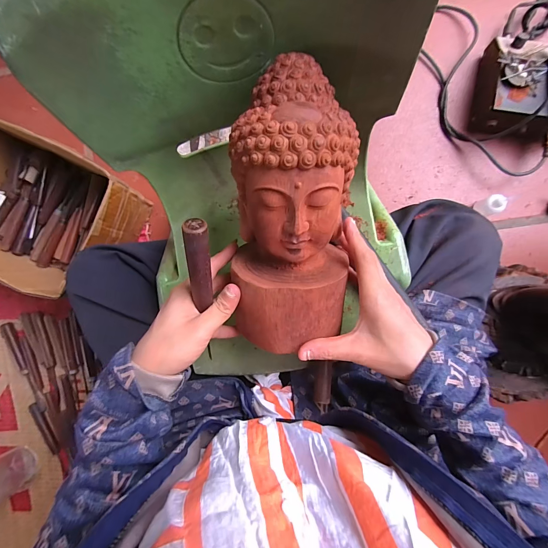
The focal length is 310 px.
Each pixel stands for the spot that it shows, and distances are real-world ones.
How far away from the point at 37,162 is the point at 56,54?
0.54 m

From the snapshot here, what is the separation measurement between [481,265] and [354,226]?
0.24 m

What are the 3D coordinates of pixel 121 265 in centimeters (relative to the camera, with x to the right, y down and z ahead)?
(-22.2, -1.3, 45.0)

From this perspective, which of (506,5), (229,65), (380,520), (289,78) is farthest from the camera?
(506,5)

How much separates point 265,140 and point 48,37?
152 millimetres

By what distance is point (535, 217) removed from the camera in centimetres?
60.5

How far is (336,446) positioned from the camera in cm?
23.7

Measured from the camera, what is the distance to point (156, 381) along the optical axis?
255mm

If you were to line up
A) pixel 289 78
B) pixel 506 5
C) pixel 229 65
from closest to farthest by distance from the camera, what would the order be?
pixel 289 78, pixel 229 65, pixel 506 5

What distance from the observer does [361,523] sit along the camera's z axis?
7.20 inches

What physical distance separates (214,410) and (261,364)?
0.257ft

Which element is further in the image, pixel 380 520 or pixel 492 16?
pixel 492 16

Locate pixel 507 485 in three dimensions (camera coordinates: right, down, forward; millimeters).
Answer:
(191, 173, 252)

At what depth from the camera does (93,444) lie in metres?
0.24

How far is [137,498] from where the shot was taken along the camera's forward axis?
0.23 meters

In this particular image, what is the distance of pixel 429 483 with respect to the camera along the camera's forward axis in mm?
199

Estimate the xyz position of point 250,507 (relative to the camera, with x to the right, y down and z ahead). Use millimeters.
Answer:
(-15, 150, 198)

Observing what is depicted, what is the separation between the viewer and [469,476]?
268 mm

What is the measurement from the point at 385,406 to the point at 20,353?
73.6 centimetres

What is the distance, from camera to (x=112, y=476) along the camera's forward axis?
0.26m

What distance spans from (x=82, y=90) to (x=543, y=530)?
1.638ft

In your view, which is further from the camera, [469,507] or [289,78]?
[289,78]

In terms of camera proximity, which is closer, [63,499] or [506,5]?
[63,499]
